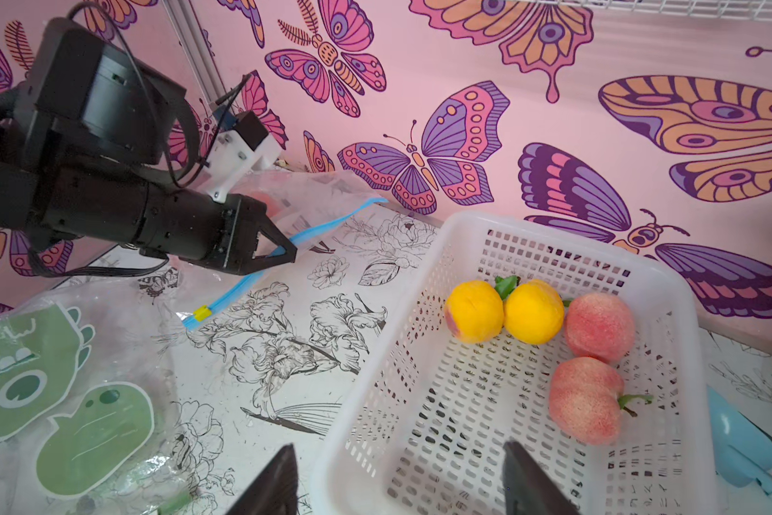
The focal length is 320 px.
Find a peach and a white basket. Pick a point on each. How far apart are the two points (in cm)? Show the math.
Peach: pixel (600, 329), depth ≈ 34.4 cm
White basket: pixel (408, 501), depth ≈ 31.6 cm
Difference in the image plane ≈ 25.5 cm
Depth difference = 34.4 - 31.6 = 2.8 cm
Total distance = sqrt(difference in the image plane^2 + depth difference^2) = sqrt(25.5^2 + 2.8^2) = 25.7 cm
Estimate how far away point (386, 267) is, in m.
0.503
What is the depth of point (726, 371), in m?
0.386
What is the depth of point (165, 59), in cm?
58.9
